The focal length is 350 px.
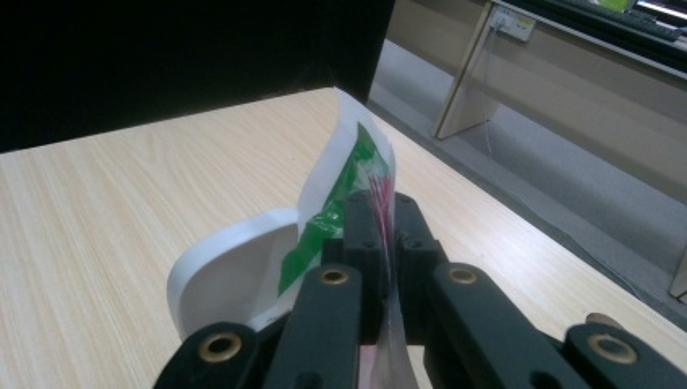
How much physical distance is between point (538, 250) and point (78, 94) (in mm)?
896

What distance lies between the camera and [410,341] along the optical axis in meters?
0.078

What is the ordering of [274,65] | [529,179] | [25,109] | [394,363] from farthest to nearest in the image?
[529,179]
[274,65]
[25,109]
[394,363]

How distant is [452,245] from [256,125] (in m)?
0.320

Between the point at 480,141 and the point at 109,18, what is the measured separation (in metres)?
1.900

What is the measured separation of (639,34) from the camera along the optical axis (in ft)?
3.597

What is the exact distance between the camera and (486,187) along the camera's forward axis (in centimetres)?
177.1

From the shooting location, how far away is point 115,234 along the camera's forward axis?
34.0 centimetres

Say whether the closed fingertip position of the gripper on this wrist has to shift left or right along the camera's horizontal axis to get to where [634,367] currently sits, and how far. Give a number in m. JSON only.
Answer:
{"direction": "right", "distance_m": 0.033}

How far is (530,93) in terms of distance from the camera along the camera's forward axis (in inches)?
61.55

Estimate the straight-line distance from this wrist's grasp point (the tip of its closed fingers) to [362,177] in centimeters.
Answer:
1.5

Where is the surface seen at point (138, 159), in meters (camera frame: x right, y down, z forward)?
(-0.245, -0.042, 0.421)

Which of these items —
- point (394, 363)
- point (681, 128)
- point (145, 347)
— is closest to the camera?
point (394, 363)

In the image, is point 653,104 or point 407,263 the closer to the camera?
point 407,263

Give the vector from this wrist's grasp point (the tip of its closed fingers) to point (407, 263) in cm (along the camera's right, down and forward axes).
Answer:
(0.6, 0.9, -3.3)

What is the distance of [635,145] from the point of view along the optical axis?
1.407 metres

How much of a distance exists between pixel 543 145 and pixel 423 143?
904 mm

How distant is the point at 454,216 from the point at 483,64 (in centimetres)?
143.4

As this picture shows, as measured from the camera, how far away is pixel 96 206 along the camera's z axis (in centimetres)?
35.9

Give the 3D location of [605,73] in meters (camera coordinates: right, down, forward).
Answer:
(1.019, -0.468, 1.357)

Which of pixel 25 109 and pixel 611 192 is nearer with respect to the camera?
pixel 25 109

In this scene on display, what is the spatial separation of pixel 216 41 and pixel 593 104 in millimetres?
1452

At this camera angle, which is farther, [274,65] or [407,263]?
[274,65]

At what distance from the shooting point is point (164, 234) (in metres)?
0.351

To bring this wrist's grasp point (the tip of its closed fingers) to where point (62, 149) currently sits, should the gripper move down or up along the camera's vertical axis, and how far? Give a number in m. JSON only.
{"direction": "up", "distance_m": 0.058}

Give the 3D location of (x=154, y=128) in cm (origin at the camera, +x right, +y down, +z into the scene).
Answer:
(-25.2, -8.8, 46.9)

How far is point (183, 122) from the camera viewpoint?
491mm
